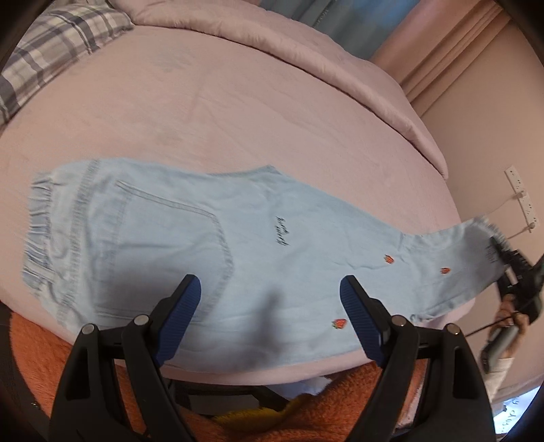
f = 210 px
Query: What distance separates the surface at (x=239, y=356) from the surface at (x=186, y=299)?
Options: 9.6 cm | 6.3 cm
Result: 9.6 cm
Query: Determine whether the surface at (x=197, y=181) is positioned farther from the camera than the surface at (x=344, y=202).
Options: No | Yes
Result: No
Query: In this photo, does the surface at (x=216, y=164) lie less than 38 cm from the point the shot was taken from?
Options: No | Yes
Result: Yes
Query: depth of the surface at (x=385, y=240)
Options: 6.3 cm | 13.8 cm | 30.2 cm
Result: 30.2 cm
